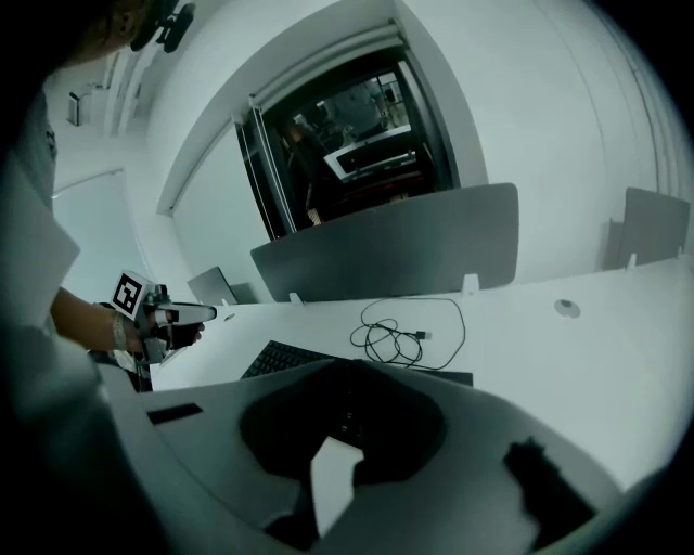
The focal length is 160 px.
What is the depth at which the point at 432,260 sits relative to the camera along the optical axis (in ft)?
1.193

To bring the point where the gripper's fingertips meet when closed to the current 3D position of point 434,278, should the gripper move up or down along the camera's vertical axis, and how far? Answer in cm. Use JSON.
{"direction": "up", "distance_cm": 5.3}

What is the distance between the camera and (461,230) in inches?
12.07

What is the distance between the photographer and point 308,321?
1.606 ft

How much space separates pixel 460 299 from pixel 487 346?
0.497 ft

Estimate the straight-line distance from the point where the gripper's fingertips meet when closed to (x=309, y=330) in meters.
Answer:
0.368

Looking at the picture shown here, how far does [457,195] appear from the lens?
10.96 inches

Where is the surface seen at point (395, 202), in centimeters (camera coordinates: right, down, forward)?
(10.0, -16.6, 33.3)

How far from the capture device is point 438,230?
1.069 ft

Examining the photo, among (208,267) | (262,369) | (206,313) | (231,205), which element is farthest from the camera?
(208,267)

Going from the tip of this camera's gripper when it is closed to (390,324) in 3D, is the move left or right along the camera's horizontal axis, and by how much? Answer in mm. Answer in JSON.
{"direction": "right", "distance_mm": 105}

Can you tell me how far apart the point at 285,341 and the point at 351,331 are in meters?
0.193

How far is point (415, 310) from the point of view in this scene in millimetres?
386

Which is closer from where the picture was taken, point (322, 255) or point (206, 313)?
point (206, 313)

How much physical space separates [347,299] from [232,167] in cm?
90.4

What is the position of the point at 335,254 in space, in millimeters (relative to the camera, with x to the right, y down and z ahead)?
(-39, -66, 447)

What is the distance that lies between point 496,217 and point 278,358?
571mm

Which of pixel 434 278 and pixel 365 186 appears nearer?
pixel 434 278

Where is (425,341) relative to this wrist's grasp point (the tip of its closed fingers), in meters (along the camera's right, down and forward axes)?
(0.157, 0.073, 0.187)

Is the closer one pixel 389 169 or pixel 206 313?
pixel 206 313

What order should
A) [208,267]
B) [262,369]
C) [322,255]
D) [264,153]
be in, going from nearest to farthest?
[262,369] → [322,255] → [264,153] → [208,267]

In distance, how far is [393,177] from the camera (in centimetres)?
119.5

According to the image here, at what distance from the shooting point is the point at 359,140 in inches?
52.63

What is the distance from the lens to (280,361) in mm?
330

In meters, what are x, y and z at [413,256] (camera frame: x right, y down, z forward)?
(0.154, -0.052, 0.375)

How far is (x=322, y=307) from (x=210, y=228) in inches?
40.70

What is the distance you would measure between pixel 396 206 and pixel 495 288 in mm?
332
